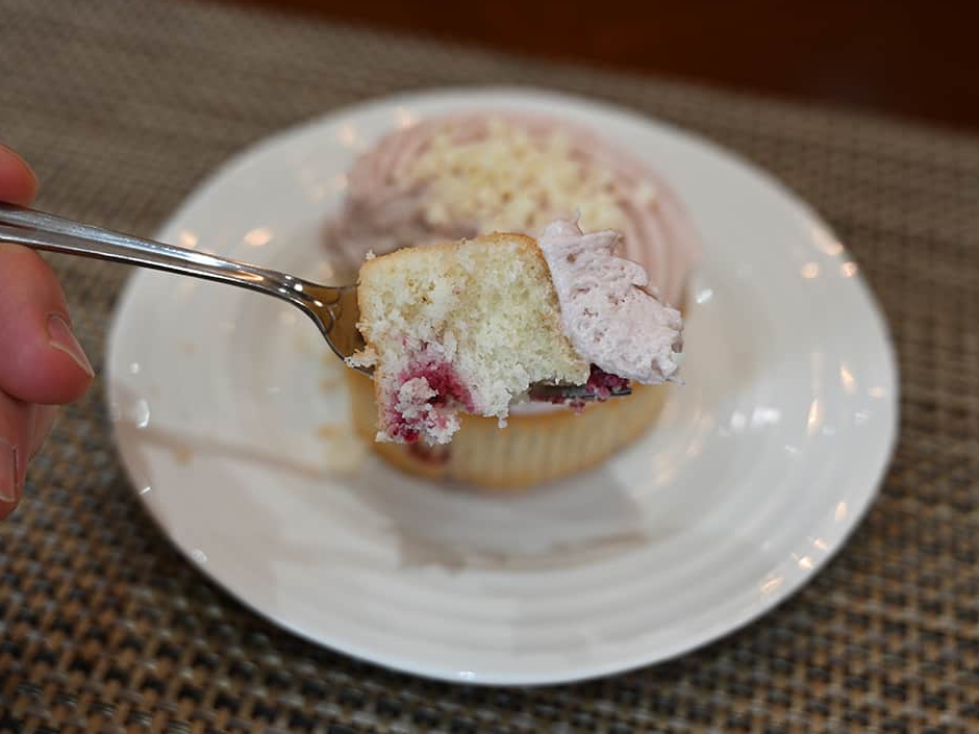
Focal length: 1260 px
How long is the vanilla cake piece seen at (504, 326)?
0.055m
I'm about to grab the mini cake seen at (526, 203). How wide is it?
0.077m
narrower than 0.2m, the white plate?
Yep
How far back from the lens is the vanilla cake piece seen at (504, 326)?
0.211m
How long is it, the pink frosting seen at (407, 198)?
0.070m
